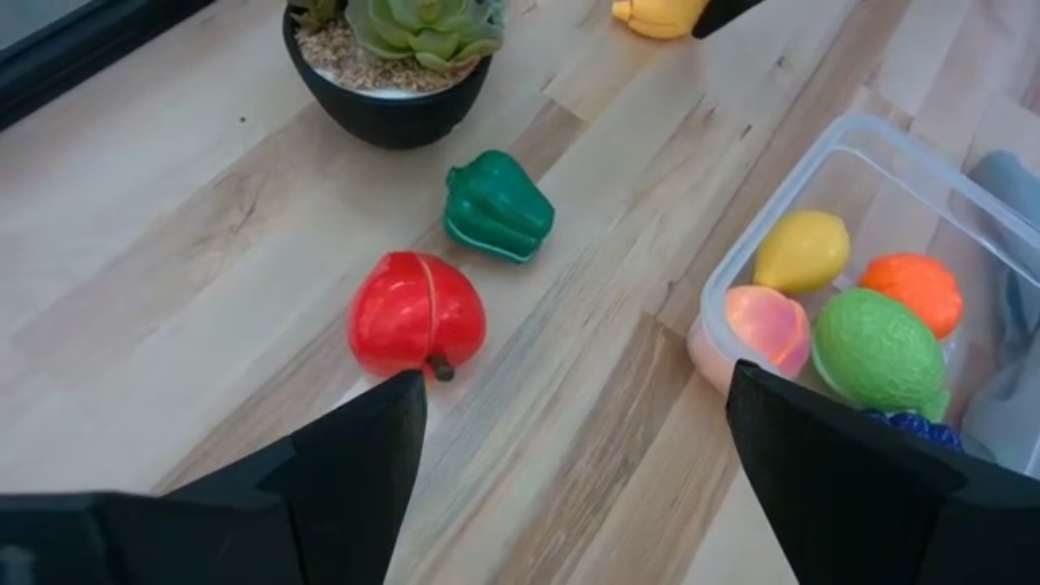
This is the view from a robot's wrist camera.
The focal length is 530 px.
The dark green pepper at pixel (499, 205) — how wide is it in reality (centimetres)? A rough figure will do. I'd put it at 6 cm.
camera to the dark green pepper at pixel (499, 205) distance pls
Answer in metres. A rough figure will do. Somewhere near 0.25 m.
